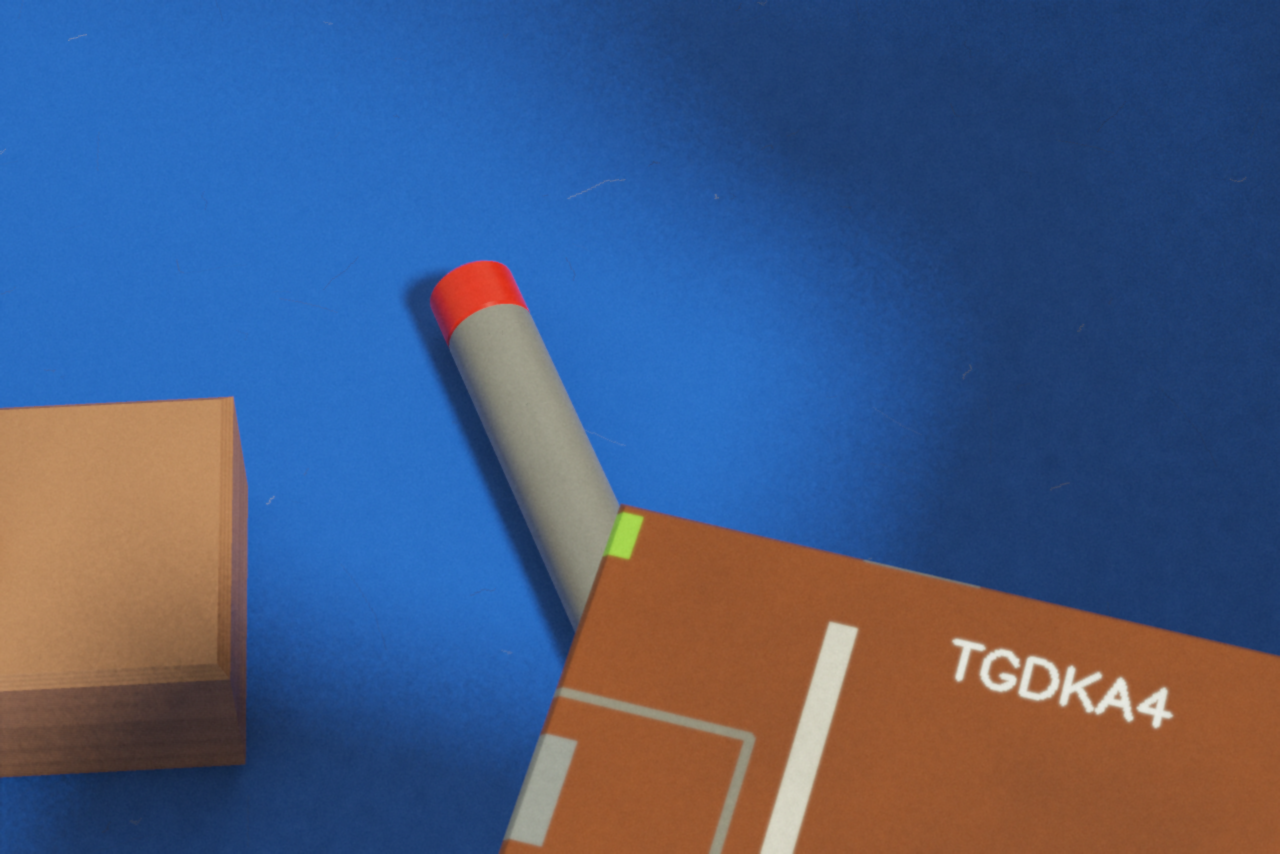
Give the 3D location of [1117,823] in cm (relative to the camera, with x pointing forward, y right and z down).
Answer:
(39.0, 5.4, 4.5)

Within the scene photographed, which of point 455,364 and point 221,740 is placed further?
point 455,364

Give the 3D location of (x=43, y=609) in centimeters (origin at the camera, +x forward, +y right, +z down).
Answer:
(57.0, -9.9, 3.0)

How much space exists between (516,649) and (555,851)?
0.705ft

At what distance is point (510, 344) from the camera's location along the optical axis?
62.1cm

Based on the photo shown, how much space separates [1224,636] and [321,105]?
20.7 cm

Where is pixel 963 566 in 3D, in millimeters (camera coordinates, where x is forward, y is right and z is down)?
(612, 58, 25)

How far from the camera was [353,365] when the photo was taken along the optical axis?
2.097ft

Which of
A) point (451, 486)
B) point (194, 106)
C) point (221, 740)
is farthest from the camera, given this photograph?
point (194, 106)

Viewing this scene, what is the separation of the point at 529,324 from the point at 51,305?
0.093 meters

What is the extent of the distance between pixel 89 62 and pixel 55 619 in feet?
0.511

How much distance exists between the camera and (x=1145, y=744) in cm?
39.6

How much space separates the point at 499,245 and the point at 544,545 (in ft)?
0.256

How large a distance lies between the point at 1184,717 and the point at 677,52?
1.023 ft

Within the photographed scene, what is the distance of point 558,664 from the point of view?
0.600 metres

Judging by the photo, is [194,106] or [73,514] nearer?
[73,514]

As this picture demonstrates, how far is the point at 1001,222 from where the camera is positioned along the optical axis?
2.163ft

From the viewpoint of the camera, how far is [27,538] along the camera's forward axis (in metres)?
0.578

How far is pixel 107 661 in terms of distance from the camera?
0.564 metres

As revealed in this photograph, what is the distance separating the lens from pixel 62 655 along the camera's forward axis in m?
0.565

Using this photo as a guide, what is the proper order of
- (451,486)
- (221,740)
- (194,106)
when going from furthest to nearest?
1. (194,106)
2. (451,486)
3. (221,740)

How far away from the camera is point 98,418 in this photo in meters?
0.593

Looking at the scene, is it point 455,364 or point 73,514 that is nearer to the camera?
point 73,514
